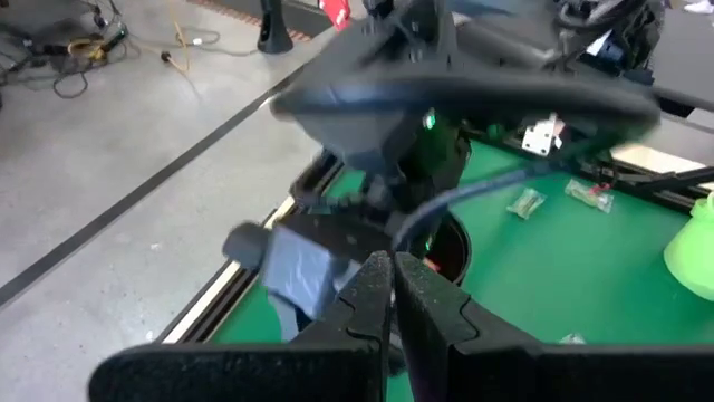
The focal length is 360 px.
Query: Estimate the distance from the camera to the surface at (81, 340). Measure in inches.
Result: About 47.7 inches.
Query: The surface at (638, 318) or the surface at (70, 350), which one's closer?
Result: The surface at (638, 318).
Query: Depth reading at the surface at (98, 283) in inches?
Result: About 53.1 inches.
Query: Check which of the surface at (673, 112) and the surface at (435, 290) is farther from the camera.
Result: The surface at (673, 112).
